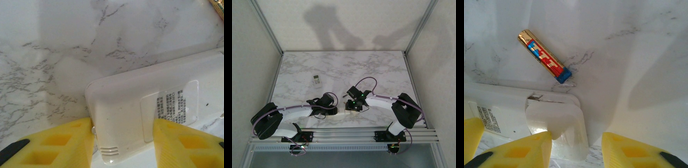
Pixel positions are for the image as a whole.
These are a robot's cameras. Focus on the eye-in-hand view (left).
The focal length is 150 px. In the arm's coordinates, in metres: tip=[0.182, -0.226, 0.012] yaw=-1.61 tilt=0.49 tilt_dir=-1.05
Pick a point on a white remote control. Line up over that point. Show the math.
White remote control: at (131, 102)
Going straight down, the gripper lands at: (124, 125)
Gap right in the picture ≈ -0.002 m
Gap up in the picture ≈ 0.021 m
Picture right, in the arm's axes = (cos(yaw), sin(yaw)) = (cos(-1.61), sin(-1.61)) = (-0.039, -0.999)
Picture up, in the arm's axes = (-sin(yaw), cos(yaw)) = (0.999, -0.039)
Move = gap right · picture right + gap up · picture up = -0.002 · (-0.039, -0.999) + 0.021 · (0.999, -0.039) = (0.021, 0.001) m
Goal = tip + move = (0.182, -0.226) + (0.021, 0.001) = (0.203, -0.225) m
Distance to move = √(0.021² + 0.001²) = 0.021 m
Already lined up (within 0.02 m)? 0.021 ≥ 0.02, so no
